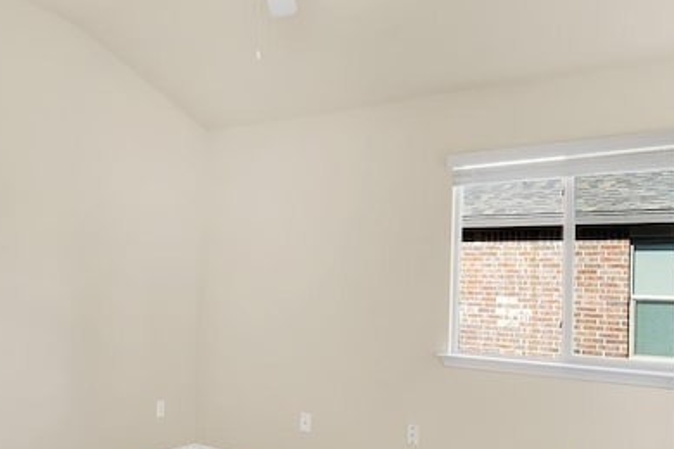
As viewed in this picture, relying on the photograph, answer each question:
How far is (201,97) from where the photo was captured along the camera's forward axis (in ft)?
13.4

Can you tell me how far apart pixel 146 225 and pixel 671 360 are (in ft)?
10.5

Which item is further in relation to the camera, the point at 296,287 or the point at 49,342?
the point at 296,287

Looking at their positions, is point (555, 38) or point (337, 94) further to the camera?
point (337, 94)

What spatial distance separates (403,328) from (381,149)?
3.75ft

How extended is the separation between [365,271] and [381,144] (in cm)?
82

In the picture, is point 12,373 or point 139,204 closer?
point 12,373

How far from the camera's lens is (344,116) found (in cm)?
387

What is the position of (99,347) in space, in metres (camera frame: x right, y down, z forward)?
(-1.54, 0.80, 3.51)

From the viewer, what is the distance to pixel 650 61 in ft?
9.95

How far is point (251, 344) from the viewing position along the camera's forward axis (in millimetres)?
4072

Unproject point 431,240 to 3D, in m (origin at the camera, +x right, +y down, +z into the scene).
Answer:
(0.55, 0.10, 3.50)

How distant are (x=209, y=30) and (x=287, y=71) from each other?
55cm

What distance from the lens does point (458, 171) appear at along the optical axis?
347 cm

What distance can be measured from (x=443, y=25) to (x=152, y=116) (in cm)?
210

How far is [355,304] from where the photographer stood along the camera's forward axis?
371 centimetres

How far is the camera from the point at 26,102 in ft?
10.4

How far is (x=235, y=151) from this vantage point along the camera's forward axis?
431 cm

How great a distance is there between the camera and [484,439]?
3214 mm

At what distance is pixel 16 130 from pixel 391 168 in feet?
7.32

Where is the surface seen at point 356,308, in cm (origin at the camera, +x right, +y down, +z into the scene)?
(12, 55, 370)
